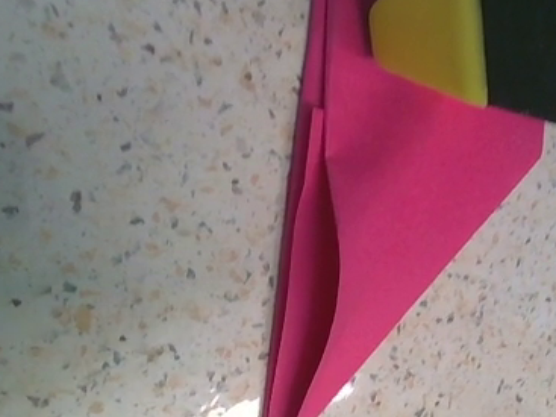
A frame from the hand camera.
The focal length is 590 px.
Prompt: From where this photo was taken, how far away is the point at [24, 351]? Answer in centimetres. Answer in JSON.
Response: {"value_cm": 12.3}

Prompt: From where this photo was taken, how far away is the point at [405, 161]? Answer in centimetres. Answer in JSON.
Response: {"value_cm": 16.1}

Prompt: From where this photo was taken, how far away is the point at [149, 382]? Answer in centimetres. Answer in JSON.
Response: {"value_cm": 13.4}

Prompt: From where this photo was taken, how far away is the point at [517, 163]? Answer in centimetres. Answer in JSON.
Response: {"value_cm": 18.5}

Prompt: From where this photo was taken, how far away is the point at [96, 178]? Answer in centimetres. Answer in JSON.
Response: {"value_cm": 12.8}

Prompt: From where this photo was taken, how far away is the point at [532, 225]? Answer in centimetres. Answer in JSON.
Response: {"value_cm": 19.2}

